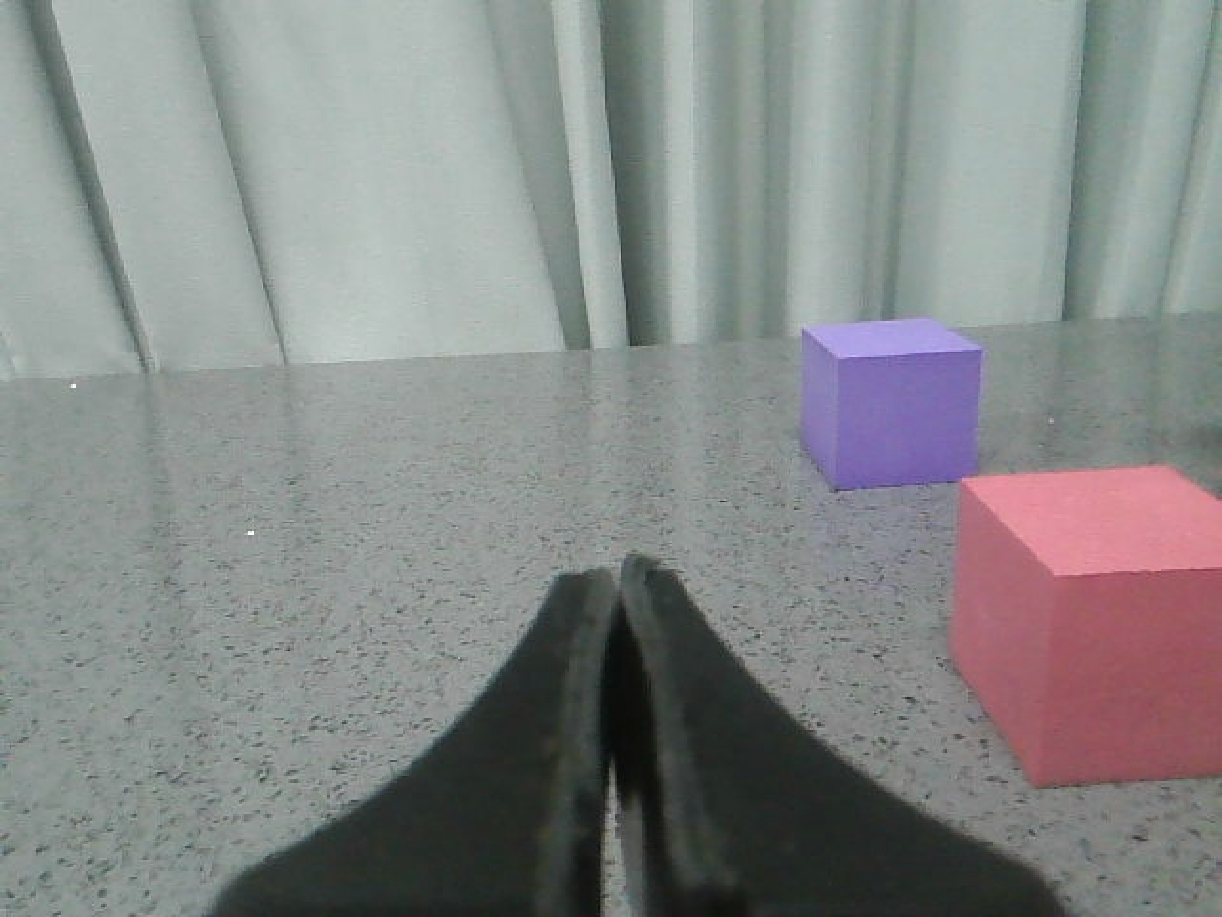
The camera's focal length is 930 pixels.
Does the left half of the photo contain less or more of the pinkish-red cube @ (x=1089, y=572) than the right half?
less
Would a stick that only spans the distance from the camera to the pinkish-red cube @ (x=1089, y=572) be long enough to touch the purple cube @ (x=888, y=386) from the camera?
no
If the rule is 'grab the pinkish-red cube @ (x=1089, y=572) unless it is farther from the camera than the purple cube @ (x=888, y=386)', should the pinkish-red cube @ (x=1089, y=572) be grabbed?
yes
